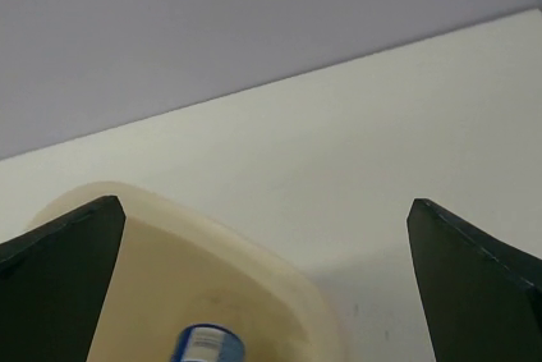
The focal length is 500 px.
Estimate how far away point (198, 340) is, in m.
0.351
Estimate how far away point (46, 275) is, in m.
0.105
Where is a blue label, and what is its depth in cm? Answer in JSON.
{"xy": [210, 347], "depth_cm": 34.8}
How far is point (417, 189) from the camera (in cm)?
52.0
